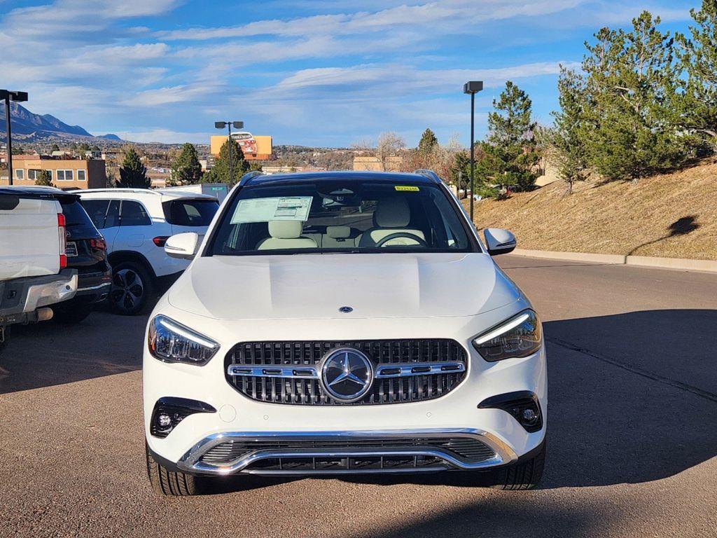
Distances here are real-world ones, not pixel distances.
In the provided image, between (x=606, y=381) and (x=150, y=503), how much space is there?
411cm

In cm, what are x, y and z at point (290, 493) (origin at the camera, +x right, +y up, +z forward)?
(-36, -117, 411)

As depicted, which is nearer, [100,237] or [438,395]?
[438,395]

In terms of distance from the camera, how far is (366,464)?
11.5 feet

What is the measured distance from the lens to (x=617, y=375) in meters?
6.87

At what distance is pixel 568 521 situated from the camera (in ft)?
12.2

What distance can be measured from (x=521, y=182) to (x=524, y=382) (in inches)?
1978

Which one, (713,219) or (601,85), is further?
(601,85)

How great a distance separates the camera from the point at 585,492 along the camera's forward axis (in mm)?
4109

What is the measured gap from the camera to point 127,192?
37.7 ft

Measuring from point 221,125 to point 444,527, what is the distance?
42407 millimetres

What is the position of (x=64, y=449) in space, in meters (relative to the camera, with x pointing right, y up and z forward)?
(-1.83, -1.12, 4.93)

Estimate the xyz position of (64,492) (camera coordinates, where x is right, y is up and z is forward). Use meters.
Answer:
(-1.55, -1.18, 4.16)

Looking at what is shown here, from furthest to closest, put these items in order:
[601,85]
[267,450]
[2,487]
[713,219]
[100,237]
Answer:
[601,85], [713,219], [100,237], [2,487], [267,450]

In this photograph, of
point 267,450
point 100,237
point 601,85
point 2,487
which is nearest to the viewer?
point 267,450

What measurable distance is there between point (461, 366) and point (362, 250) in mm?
1541

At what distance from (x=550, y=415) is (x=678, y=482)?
1345 millimetres

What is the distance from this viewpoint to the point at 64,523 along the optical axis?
12.3 feet

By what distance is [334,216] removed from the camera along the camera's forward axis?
536 cm

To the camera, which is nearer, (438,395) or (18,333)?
(438,395)

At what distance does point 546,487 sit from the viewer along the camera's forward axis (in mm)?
4164

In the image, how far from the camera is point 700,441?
196 inches

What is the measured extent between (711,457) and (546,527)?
1576 mm
